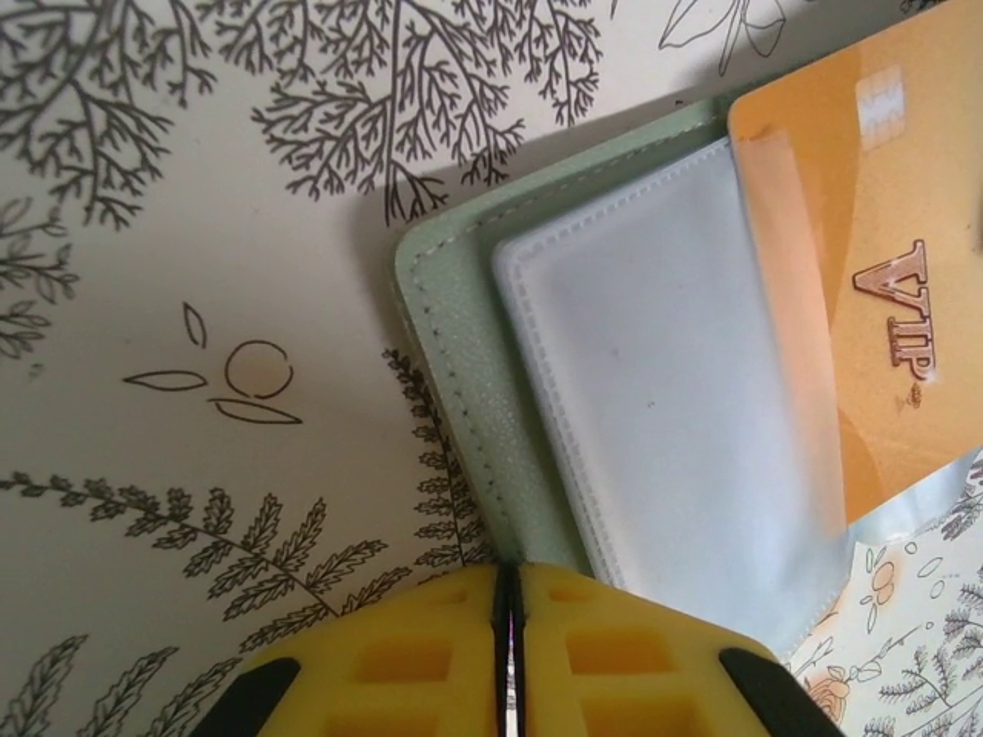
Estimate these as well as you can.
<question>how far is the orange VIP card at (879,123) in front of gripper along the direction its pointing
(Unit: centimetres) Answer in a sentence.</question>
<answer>Only counting the approach direction, the orange VIP card at (879,123) is forward of the fingertip plane by 2.8 centimetres.</answer>
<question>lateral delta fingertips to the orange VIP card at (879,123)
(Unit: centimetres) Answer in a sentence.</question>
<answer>Measured sideways from the fingers, the position of the orange VIP card at (879,123) is 5.6 centimetres to the right.</answer>
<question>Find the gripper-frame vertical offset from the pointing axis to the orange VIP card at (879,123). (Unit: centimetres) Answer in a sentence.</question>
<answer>For the arm to point straight at the orange VIP card at (879,123), its up/down shift in the gripper frame is 6.6 centimetres up.</answer>
